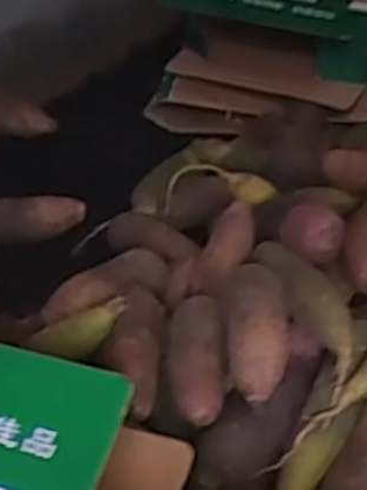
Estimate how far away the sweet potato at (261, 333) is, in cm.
78.3
